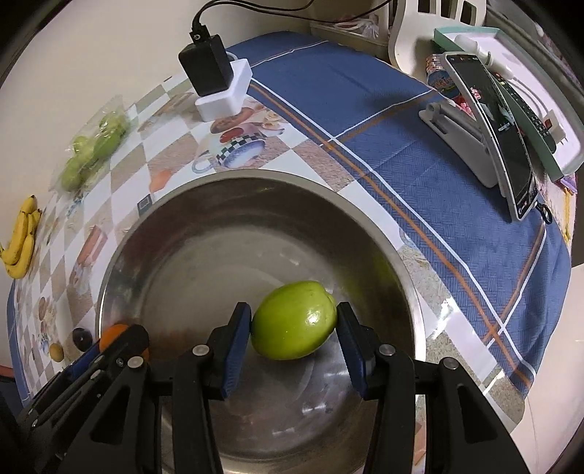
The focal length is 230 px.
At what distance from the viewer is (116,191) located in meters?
0.216

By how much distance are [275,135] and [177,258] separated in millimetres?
145

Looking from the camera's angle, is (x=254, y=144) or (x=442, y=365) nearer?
(x=442, y=365)

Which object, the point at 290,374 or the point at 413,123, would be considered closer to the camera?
the point at 290,374

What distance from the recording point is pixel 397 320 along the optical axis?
0.363 ft

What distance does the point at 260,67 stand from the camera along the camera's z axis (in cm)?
25.7

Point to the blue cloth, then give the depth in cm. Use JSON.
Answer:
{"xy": [365, 95], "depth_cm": 20.3}

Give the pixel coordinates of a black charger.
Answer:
(206,66)

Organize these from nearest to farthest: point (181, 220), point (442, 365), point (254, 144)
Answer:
point (442, 365) < point (181, 220) < point (254, 144)

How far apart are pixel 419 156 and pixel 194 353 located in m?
0.220

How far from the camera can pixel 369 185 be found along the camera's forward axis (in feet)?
0.542

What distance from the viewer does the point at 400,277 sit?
4.29 inches

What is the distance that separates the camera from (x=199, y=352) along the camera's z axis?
0.071m

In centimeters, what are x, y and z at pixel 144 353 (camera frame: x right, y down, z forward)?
(-10.6, 7.4, 12.4)

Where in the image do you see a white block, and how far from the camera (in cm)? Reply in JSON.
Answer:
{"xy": [228, 95], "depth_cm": 19.6}

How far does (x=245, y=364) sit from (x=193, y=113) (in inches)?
11.73

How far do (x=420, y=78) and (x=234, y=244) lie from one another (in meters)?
0.342

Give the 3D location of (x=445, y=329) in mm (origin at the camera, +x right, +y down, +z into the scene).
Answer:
(109, 55, 122)

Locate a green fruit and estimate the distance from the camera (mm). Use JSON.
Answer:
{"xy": [294, 320], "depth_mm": 101}

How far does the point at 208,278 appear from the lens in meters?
0.161

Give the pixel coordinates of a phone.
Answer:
[500,135]

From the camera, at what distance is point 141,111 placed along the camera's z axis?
0.926ft
